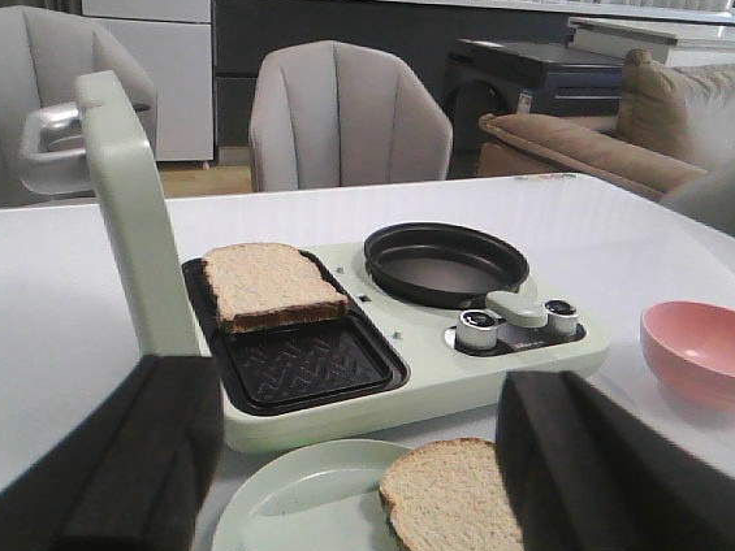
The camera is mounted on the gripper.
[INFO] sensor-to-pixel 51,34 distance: 5.1 feet
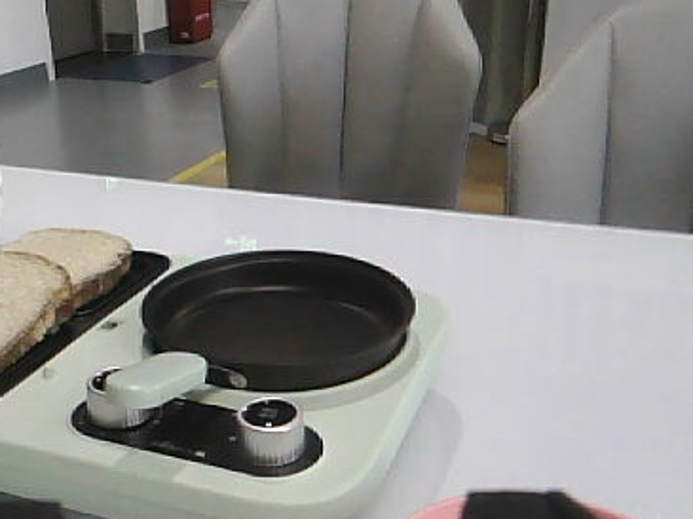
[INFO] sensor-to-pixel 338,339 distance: 1.8 feet
